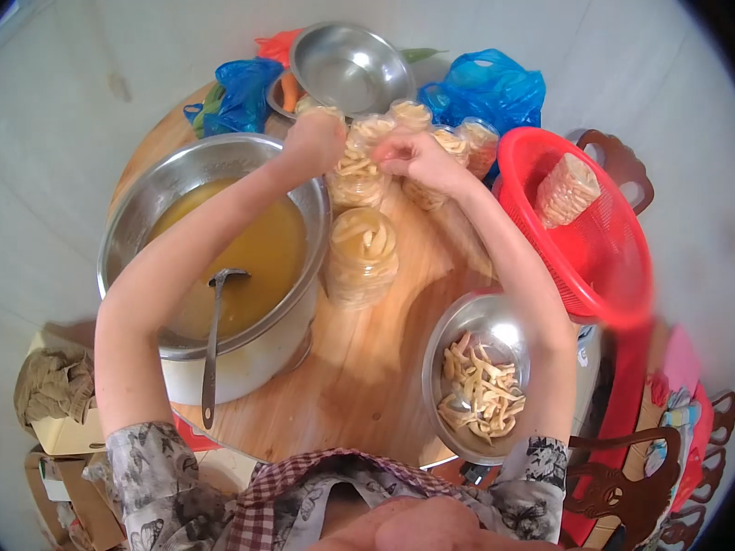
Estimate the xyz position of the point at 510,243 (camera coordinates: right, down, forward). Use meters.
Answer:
(0.167, -0.037, 0.299)

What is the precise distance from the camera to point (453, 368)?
1.422 feet

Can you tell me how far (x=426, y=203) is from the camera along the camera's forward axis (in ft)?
1.819

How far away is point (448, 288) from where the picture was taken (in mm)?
506

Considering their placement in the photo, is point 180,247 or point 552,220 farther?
point 552,220

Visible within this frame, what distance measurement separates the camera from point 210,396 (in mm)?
231

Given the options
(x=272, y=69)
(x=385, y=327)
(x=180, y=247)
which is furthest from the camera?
(x=272, y=69)

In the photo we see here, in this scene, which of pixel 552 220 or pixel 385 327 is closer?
pixel 385 327

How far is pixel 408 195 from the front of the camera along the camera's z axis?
574mm

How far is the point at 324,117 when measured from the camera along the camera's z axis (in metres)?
0.297

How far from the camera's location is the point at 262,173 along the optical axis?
253mm

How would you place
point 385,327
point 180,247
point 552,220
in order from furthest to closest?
point 552,220
point 385,327
point 180,247

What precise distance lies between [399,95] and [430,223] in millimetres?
344

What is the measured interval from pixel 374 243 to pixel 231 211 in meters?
0.172

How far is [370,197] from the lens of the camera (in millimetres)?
417

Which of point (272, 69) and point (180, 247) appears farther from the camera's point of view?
point (272, 69)

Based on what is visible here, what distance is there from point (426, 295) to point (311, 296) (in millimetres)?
201

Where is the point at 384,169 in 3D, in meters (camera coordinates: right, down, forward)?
(0.025, -0.143, 0.365)

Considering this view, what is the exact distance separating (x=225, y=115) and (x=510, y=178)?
1.965ft

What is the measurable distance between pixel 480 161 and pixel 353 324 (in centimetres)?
41.0

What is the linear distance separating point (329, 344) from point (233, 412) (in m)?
0.198

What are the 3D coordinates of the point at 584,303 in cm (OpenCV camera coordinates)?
(30.9, 3.7, 31.2)

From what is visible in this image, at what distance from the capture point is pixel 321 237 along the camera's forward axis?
0.351 meters
